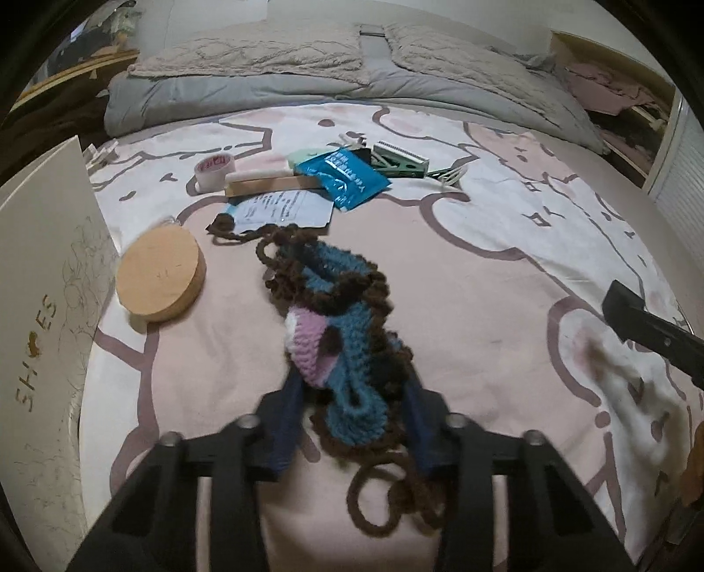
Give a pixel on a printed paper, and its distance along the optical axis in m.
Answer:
(282, 209), 0.203 m

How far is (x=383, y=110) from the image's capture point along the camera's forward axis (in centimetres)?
36.6

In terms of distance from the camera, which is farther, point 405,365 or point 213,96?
point 213,96

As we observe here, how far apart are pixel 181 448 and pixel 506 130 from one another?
89.5 cm

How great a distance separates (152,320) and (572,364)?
0.266 meters

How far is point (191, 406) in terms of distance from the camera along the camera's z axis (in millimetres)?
108

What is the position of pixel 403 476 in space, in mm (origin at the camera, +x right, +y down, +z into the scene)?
(23, 74, 95)

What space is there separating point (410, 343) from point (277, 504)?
0.101 meters

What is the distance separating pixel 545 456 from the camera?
5.4 cm

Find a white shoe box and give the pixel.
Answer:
(44,308)

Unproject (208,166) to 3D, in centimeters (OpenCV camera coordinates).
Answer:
(-14.6, -13.9, 22.7)

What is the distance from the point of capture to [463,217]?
214mm

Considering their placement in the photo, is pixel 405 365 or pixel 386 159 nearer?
pixel 405 365

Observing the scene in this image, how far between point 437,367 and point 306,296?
73mm

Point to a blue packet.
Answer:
(348,174)

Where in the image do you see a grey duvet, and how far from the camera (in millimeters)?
[264, 93], 508 millimeters

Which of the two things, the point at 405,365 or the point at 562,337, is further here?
the point at 562,337

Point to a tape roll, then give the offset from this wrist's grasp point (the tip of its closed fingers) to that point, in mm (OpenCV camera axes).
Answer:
(214, 170), offset (-133, -165, 91)

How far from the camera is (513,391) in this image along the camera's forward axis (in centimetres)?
11.8

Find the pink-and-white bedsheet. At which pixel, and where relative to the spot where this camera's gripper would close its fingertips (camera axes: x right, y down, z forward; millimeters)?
(484, 264), offset (98, -61, 45)

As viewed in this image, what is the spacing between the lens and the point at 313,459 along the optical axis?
10.0 cm

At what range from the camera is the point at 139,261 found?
13.9 centimetres

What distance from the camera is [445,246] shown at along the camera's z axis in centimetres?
18.7
